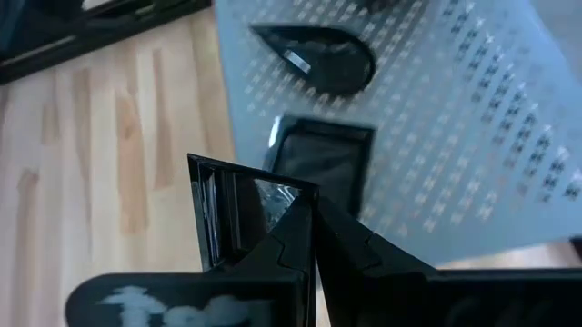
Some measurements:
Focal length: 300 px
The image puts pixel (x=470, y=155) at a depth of 184 mm.
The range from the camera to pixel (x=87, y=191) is 425 mm.
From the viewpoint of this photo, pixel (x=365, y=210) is 192 mm away.
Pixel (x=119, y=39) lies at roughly 503 mm from the camera.
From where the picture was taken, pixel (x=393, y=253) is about 65 mm away.
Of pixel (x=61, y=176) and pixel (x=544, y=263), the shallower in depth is pixel (x=544, y=263).
